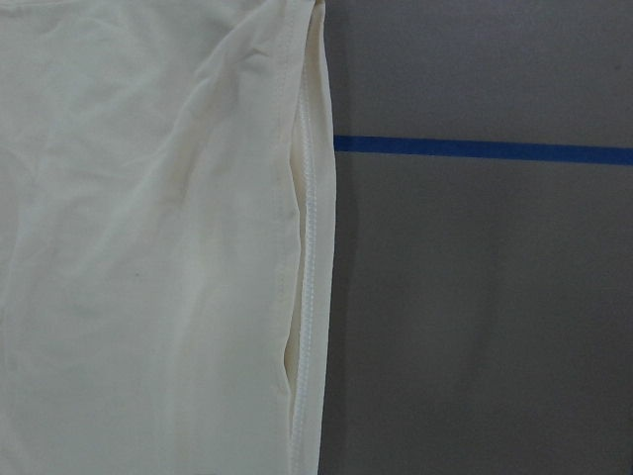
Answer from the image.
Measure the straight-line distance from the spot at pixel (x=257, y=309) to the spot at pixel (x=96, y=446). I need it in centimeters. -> Somewhere around 14.6 cm.
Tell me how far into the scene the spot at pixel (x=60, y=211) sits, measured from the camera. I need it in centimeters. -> Around 31.2 cm.
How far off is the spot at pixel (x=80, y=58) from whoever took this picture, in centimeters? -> Somewhere near 31.1 cm.
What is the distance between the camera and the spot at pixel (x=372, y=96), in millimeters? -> Depth: 287 mm.
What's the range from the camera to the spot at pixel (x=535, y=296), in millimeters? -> Looks like 275 mm.
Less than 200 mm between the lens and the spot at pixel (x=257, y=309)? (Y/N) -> N
